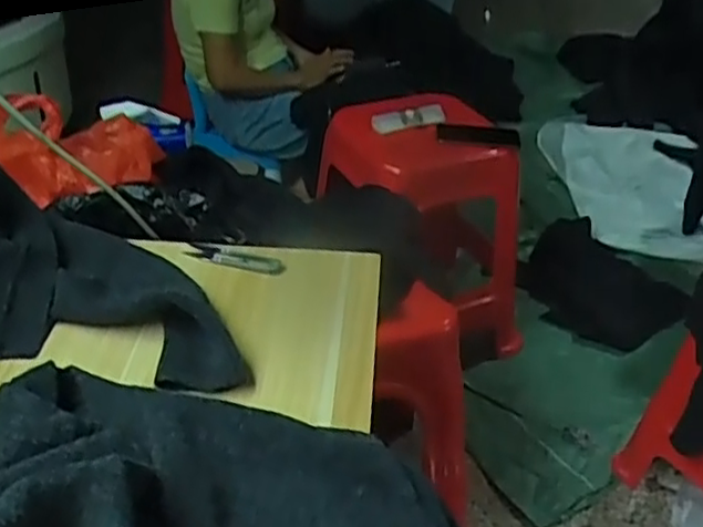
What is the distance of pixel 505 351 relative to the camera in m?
1.67

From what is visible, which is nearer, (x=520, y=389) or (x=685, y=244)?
(x=520, y=389)

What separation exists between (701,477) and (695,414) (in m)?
0.14

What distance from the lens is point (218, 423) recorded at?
1.742 ft

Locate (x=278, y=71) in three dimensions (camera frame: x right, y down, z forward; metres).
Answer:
(-0.197, -0.519, 2.043)

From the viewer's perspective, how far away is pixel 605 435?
1.48m

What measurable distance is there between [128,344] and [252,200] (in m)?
0.55

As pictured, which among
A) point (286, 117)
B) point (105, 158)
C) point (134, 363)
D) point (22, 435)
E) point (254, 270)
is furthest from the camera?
point (286, 117)

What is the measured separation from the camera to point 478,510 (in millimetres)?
1344

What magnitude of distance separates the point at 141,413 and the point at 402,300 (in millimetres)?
536

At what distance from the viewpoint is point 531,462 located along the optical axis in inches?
55.52

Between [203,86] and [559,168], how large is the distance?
1096 mm

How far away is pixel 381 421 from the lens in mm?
1376

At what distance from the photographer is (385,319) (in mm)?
1004

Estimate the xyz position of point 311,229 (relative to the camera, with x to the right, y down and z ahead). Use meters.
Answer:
(-0.062, -0.053, 1.184)

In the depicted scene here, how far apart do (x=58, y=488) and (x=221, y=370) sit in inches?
7.85

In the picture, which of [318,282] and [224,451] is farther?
[318,282]

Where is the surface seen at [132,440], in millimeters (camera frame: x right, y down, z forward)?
(-147, 118, 507)

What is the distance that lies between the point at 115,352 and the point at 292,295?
17.8 centimetres

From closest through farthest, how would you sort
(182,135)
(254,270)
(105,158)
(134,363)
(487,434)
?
(134,363), (254,270), (105,158), (182,135), (487,434)

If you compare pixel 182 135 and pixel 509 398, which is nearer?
pixel 182 135

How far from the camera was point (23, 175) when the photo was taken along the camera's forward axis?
956 millimetres

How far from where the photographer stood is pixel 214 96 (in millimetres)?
2036
